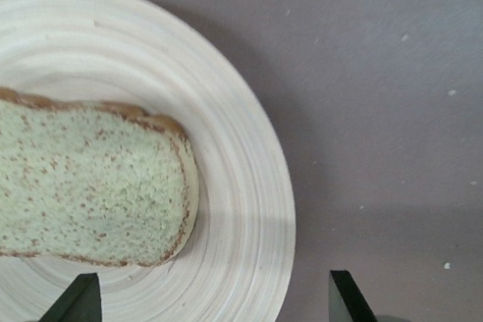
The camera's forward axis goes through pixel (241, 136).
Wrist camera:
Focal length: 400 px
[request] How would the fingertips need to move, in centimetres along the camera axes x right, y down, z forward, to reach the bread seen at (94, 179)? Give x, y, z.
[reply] (-8.4, -3.1, 9.1)
